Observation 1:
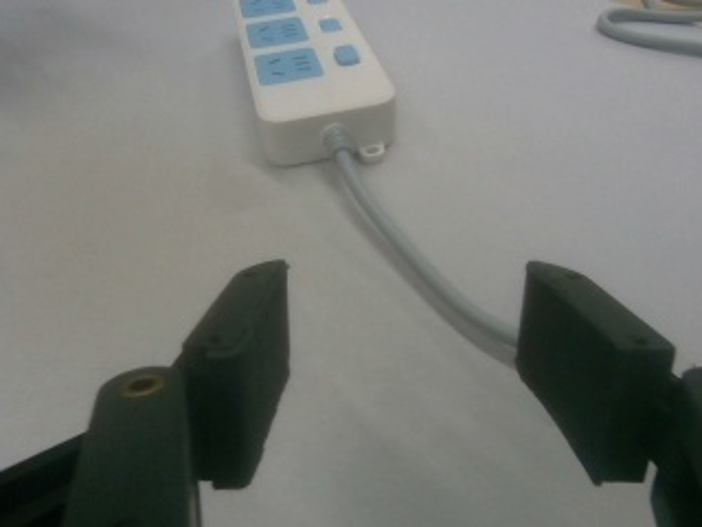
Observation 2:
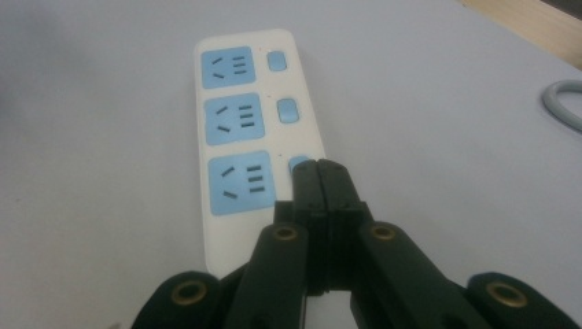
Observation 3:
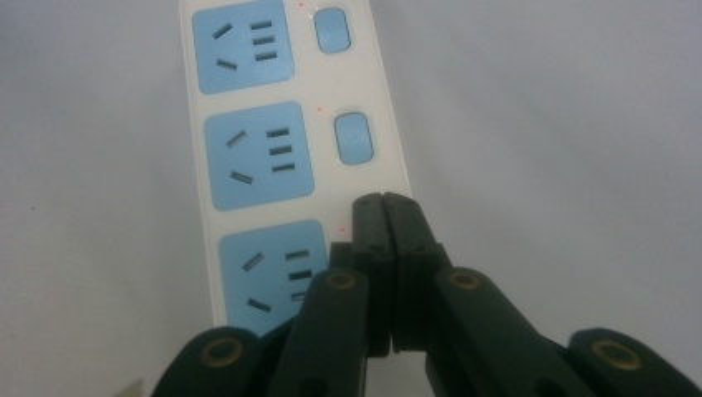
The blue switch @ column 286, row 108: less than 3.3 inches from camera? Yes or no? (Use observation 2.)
no
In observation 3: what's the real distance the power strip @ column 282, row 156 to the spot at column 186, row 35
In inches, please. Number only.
2.3
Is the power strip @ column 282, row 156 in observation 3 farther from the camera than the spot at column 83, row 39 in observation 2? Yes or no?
no
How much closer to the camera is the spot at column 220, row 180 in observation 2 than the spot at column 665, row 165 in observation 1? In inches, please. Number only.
3.1
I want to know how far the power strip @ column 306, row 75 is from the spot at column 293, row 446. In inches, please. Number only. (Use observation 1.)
7.3
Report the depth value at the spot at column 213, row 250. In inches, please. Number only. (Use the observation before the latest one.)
5.7
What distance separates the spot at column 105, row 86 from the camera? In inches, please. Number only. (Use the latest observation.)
6.2
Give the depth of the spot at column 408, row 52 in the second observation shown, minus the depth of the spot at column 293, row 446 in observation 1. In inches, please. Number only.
3.2
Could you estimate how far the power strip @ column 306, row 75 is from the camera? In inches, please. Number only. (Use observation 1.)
10.0
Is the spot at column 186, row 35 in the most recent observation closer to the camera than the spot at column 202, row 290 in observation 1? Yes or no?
yes
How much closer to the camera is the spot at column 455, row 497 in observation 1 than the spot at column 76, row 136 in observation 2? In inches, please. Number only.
2.3
